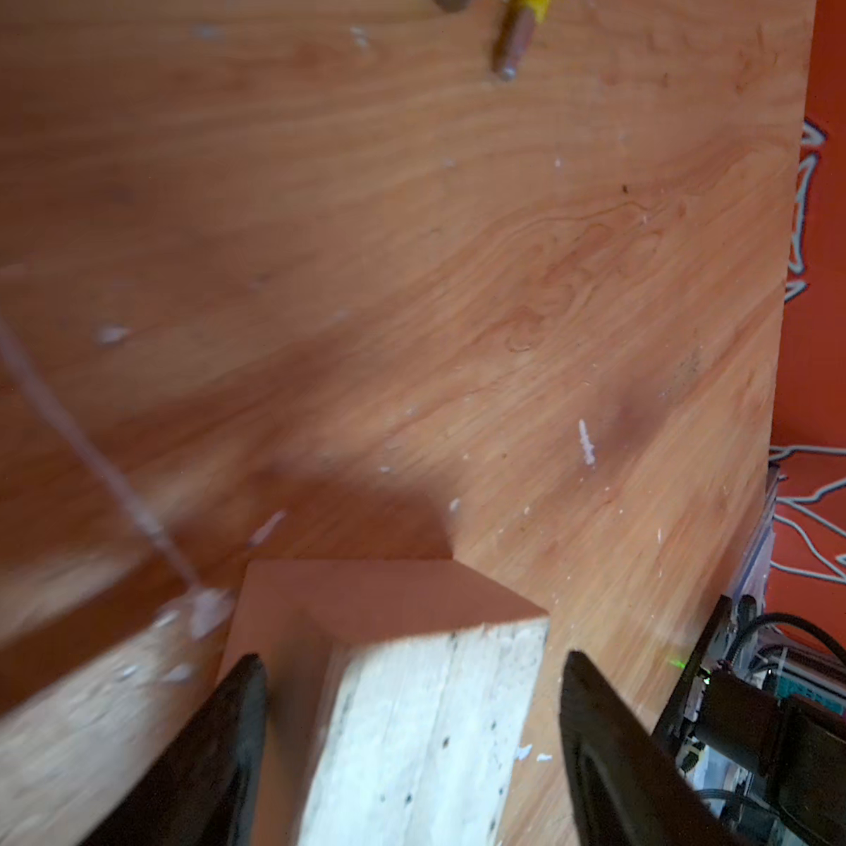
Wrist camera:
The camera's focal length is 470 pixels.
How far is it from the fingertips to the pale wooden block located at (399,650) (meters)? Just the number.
0.006
